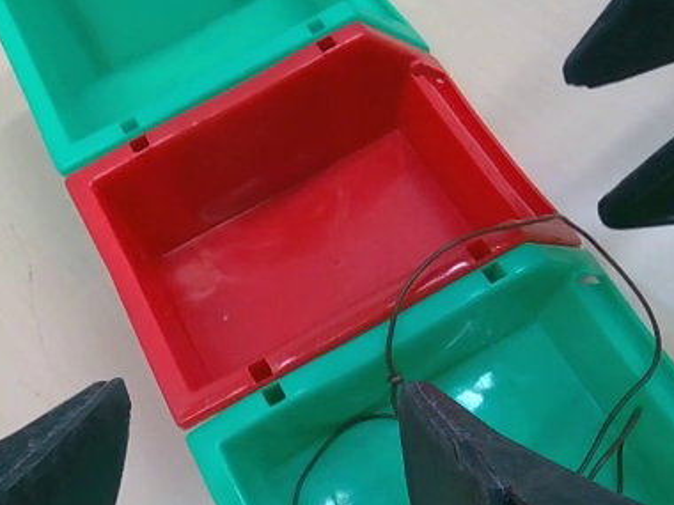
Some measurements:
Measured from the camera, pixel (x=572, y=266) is 27.0 cm away.
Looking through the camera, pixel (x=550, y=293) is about 28.9 cm away.
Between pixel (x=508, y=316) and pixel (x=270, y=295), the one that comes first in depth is pixel (x=508, y=316).
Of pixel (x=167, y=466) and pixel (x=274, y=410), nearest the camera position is pixel (x=274, y=410).
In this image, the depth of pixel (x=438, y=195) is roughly 34.5 cm.
